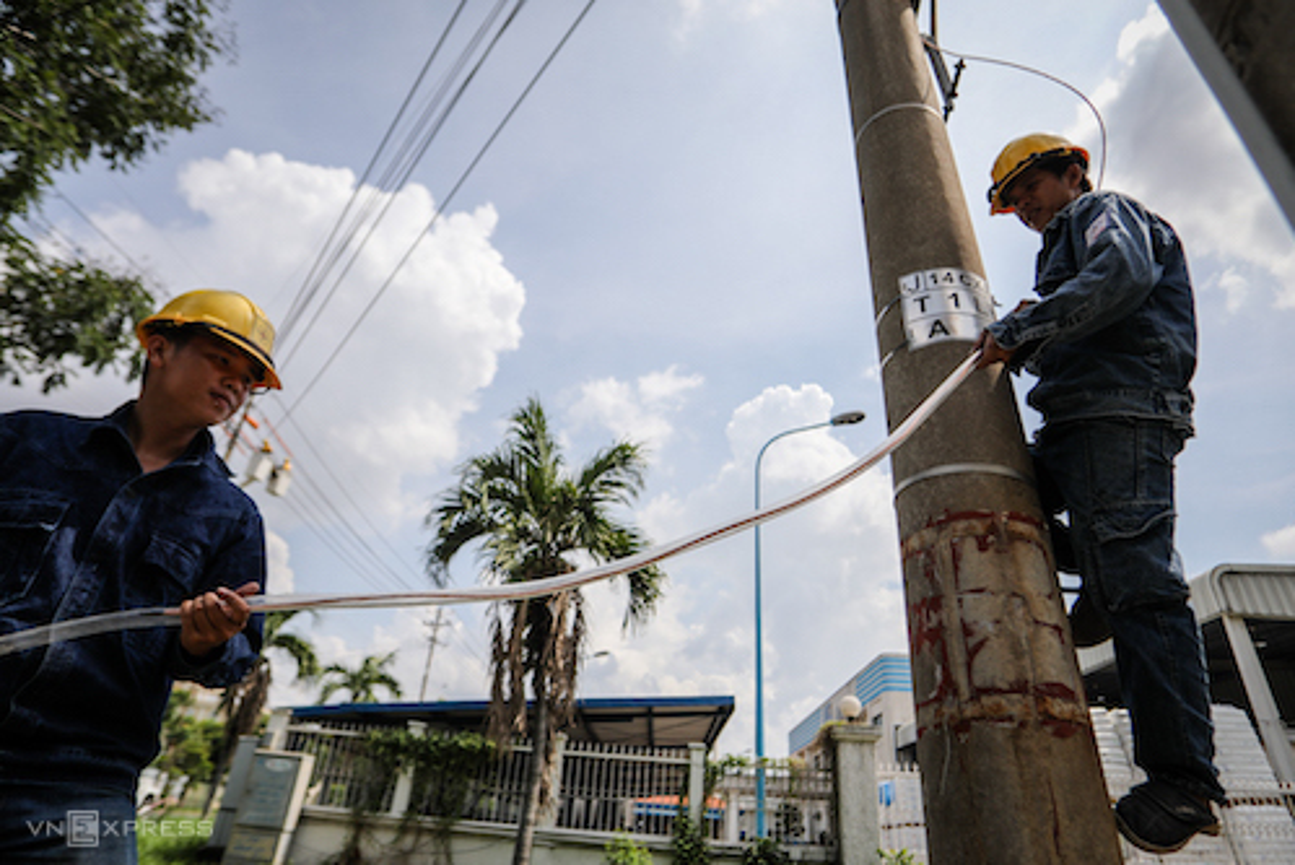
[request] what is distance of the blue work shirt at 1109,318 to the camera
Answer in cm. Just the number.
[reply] 185
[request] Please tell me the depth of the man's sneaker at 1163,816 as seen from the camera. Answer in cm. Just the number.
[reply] 164
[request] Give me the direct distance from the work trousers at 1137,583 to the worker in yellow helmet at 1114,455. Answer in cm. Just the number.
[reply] 29
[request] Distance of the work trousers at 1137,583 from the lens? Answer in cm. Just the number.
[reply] 169
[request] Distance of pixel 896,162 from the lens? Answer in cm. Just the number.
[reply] 210
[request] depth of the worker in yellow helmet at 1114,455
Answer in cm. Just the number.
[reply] 181
